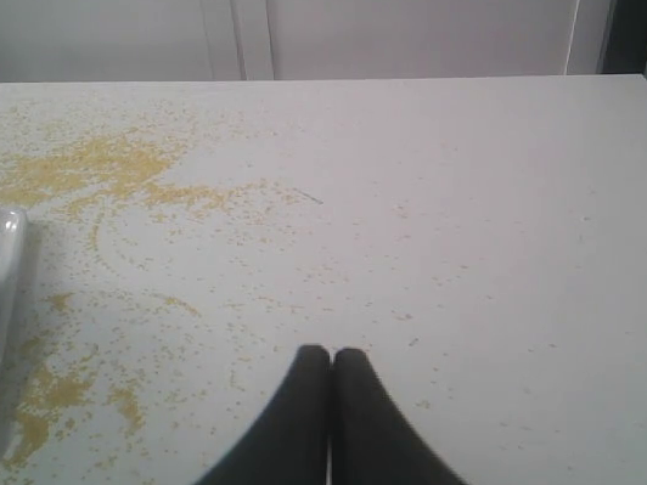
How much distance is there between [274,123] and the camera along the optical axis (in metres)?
0.630

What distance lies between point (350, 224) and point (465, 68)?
0.558m

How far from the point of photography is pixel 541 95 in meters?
0.650

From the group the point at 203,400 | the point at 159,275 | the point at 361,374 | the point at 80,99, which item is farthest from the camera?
the point at 80,99

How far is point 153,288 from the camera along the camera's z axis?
1.395ft

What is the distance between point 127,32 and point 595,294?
2.637 ft

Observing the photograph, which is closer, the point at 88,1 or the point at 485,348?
the point at 485,348

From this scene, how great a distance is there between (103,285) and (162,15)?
0.611 metres

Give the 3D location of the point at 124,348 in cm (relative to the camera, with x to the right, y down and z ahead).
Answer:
(-12.4, 6.6, 38.1)

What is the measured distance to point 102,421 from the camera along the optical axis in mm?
336

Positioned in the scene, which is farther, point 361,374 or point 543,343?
point 543,343

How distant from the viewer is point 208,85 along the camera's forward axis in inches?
28.43

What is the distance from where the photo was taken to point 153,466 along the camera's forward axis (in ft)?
1.025

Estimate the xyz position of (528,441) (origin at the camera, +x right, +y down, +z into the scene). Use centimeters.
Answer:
(10.5, 10.2, 31.0)

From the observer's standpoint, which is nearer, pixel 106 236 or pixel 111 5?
pixel 106 236

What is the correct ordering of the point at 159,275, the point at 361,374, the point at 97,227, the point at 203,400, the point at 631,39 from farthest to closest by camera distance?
1. the point at 631,39
2. the point at 97,227
3. the point at 159,275
4. the point at 203,400
5. the point at 361,374

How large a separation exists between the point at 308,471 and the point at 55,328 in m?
0.366

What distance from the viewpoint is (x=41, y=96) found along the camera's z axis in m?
0.722

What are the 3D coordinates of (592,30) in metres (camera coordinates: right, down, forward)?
(0.398, -0.313, 0.882)

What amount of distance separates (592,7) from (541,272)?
2.041ft

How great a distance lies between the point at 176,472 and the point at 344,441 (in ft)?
0.827

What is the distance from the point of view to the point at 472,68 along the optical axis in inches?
36.53

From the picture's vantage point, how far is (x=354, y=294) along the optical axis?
0.408 m
